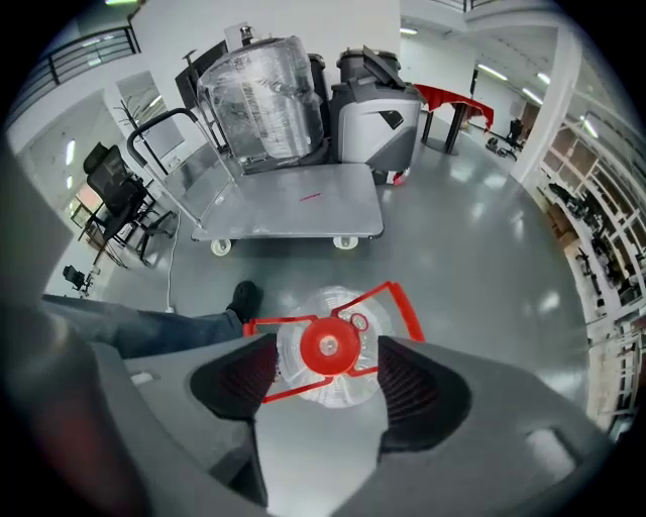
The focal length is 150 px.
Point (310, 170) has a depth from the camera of 0.936 m.
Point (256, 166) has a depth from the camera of 1.018 m.
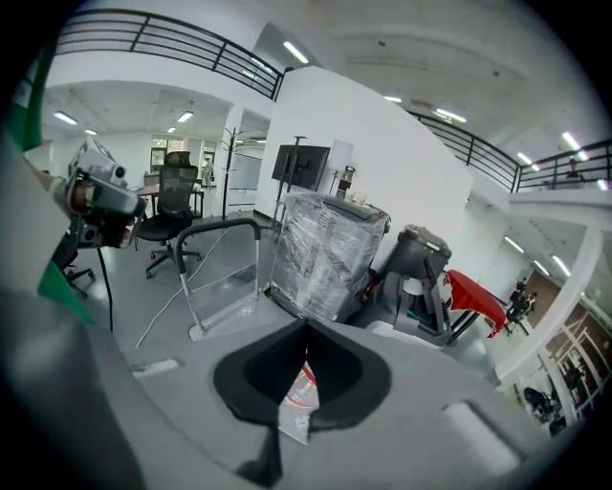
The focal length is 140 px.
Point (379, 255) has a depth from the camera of 2.123 m.
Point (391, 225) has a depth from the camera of 1.920 m.
